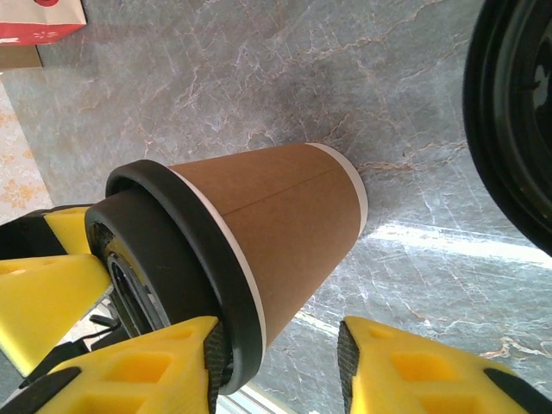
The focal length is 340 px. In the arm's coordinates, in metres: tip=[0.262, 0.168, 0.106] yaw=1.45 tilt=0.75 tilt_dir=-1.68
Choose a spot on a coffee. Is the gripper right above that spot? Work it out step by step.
Coffee: at (285, 215)
Spot straight below the gripper: (417, 215)
Error right in the picture: about -0.022 m
Error up in the picture: about 0.018 m
Picture right, in the arm's axes = (cos(yaw), sin(yaw)) = (cos(1.45), sin(1.45)) = (0.121, 0.993)
Picture up, in the arm's axes = (-sin(yaw), cos(yaw)) = (-0.993, 0.121)
Move = error right * picture right + error up * picture up = -0.022 * (0.121, 0.993) + 0.018 * (-0.993, 0.121) = (-0.021, -0.020) m
New position = tip + move = (0.262, 0.168) + (-0.021, -0.020) = (0.241, 0.148) m
Distance to move = sqrt((-0.021)^2 + (-0.020)^2) = 0.029 m
Lined up (within 0.02 m)? 0.029 >= 0.02, so no
